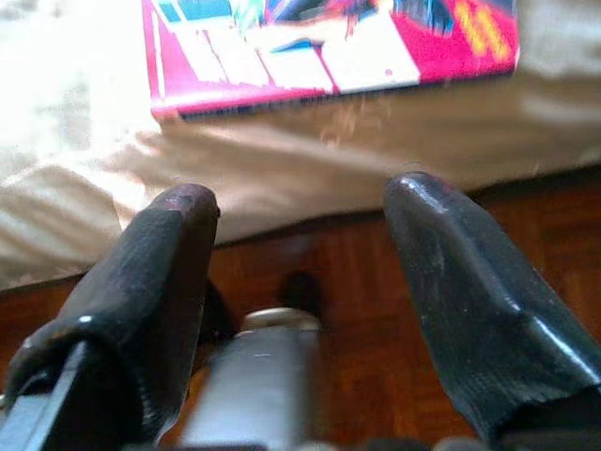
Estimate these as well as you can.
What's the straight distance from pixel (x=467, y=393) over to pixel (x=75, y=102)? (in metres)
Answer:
Roughly 0.281 metres
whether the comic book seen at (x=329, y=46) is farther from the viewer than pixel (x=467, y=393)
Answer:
Yes
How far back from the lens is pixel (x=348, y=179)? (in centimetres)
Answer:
Roughly 26.5 centimetres
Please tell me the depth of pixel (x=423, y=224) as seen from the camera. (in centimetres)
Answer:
Roughly 7.7 centimetres
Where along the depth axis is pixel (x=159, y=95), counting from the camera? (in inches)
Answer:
Roughly 9.8 inches
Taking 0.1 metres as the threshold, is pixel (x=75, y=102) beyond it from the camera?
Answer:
Yes
